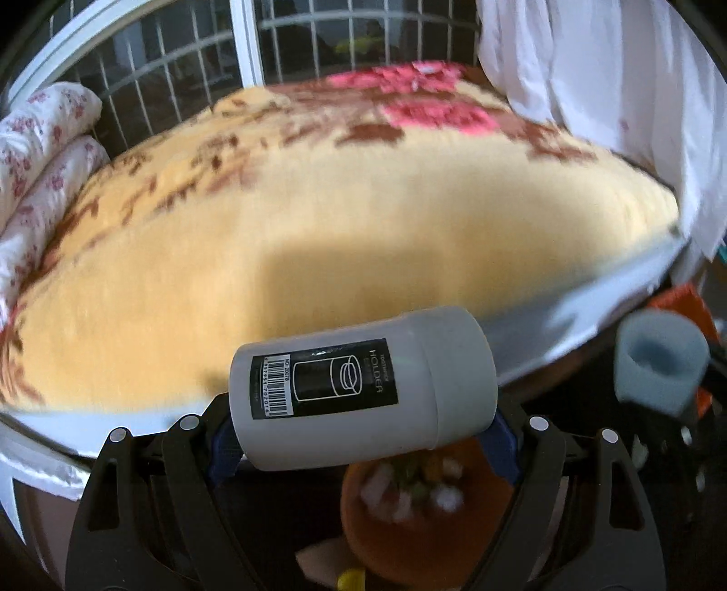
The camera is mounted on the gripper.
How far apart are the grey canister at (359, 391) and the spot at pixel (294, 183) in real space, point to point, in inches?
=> I'd say 7.7 in.
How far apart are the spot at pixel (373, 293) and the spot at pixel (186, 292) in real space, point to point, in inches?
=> I'd say 4.5 in.
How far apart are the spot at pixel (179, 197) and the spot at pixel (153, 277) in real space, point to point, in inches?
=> I'd say 6.2 in.
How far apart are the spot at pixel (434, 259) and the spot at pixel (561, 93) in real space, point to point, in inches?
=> I'd say 26.5 in.
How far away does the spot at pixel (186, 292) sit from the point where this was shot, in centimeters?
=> That's 14.6 cm.
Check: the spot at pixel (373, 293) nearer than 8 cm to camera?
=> No.
